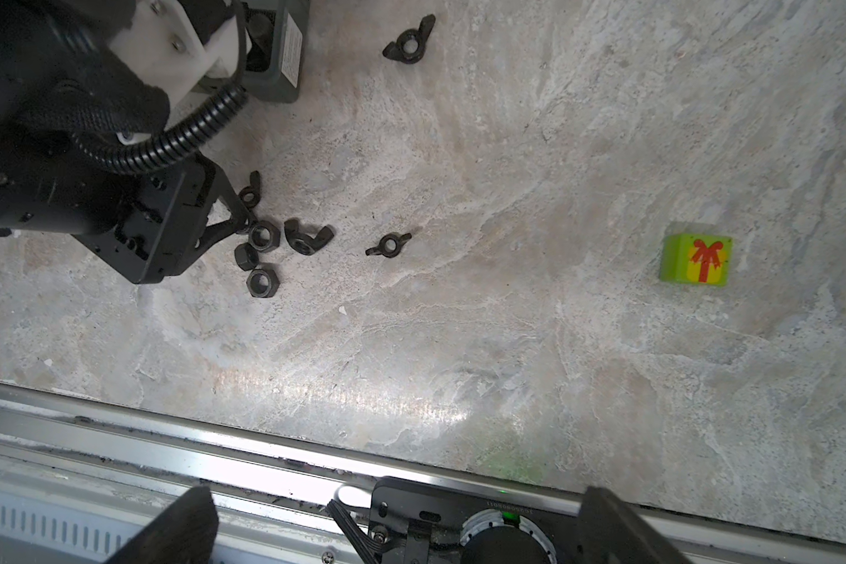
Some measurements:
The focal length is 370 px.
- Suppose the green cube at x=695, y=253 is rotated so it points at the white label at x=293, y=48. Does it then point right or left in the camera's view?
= left
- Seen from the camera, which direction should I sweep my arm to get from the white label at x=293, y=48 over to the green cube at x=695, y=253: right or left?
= right
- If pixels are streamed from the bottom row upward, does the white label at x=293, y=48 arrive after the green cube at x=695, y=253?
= yes
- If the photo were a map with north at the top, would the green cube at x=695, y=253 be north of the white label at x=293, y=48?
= no
